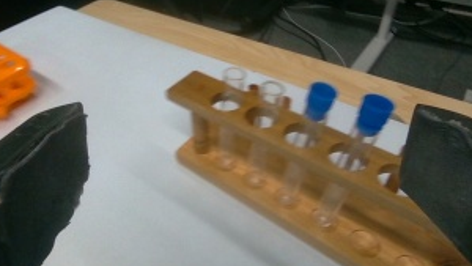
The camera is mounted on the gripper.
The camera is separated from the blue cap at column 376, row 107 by 17.8 cm.
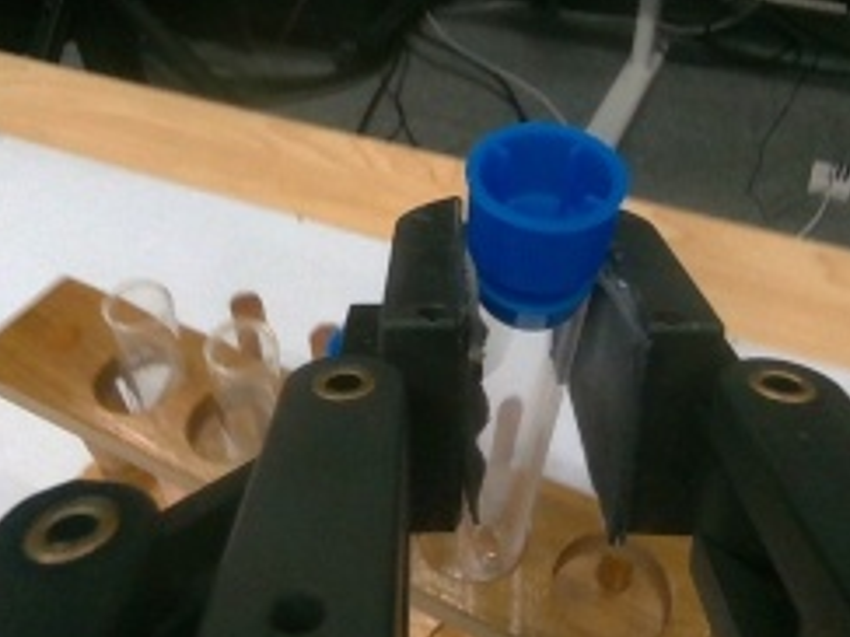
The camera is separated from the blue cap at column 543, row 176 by 8.8 cm.
